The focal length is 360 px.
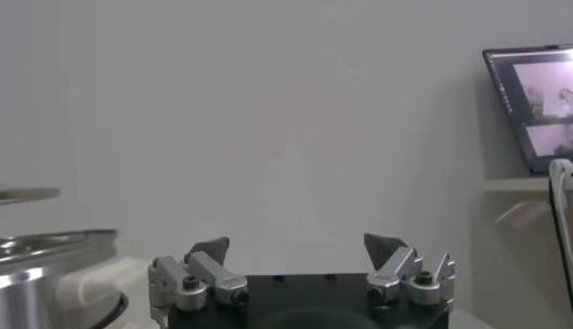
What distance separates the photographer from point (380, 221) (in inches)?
25.91

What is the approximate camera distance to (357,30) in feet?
2.233

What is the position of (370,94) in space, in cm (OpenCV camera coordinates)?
(16.0, -13.2, 67.4)

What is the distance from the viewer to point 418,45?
69.0 cm

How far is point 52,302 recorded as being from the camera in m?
0.251

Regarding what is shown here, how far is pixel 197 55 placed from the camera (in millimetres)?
652

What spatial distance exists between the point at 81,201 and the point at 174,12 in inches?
14.87

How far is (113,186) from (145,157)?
2.98 inches

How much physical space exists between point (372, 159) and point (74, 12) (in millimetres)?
603

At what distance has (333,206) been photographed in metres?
0.654

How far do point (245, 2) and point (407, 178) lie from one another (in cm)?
44.6

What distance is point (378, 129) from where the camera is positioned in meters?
0.670

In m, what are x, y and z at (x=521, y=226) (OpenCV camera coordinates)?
(0.440, 0.117, 0.659)

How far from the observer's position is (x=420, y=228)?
66.3 centimetres

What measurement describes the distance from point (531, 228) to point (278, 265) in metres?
0.475

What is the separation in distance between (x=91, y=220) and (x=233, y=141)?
0.283 meters

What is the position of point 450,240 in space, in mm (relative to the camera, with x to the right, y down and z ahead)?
(308, 143, 666)

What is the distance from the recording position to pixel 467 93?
692mm
